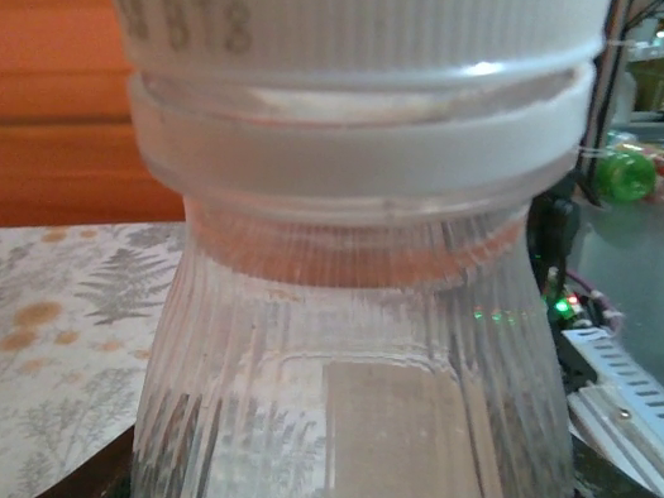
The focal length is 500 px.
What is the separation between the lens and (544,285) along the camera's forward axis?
1.307 feet

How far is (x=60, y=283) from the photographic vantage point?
0.500m

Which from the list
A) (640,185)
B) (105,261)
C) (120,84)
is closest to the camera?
(105,261)

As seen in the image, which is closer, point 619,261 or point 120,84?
point 619,261

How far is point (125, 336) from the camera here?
0.422 meters

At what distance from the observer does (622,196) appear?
691 millimetres

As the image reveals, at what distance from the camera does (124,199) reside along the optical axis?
2.198ft

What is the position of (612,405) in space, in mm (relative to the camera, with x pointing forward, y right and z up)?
(348, 200, -111)

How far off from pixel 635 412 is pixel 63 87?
2.230 feet

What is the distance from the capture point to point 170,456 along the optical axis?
0.068 metres

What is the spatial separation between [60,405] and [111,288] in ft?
0.528

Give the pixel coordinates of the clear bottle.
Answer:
[347,426]

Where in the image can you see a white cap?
(358, 22)

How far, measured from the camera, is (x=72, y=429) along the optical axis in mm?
330

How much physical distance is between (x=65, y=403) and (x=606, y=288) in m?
0.498

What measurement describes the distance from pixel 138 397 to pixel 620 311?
430 millimetres

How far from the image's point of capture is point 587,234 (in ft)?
2.024

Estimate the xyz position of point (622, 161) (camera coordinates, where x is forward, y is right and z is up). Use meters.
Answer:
(0.680, 0.405, 0.123)

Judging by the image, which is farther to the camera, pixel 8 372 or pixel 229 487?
pixel 8 372
